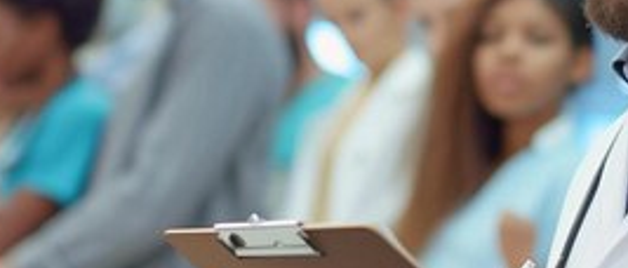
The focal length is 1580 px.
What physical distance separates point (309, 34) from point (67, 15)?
127 cm

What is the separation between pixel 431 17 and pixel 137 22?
2166mm

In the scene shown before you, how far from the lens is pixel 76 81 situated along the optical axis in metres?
3.36

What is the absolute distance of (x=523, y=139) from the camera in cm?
272

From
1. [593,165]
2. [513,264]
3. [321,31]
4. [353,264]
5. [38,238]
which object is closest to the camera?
[353,264]

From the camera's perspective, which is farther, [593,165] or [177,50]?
[177,50]

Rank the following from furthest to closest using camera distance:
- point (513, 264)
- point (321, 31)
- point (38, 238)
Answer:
1. point (321, 31)
2. point (38, 238)
3. point (513, 264)

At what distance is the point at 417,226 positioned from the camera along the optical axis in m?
2.71

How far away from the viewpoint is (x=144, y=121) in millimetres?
3143

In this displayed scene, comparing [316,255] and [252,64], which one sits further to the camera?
[252,64]

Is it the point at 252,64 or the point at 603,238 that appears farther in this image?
the point at 252,64

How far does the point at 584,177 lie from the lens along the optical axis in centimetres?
160

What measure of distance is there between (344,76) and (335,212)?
139cm

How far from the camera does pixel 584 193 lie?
5.12ft

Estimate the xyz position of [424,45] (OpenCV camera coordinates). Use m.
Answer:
(0.26, -0.21, 3.70)

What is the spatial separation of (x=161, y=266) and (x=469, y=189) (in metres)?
0.68

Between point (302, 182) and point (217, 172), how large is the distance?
24 cm

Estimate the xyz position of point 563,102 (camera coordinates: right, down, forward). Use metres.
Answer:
(0.43, -0.06, 2.75)

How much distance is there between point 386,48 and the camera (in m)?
3.41

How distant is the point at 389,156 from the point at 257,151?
34 centimetres

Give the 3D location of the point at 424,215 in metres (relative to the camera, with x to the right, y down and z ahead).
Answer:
(0.19, 0.14, 2.71)

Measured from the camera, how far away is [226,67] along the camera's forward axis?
10.1ft

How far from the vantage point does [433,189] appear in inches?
107
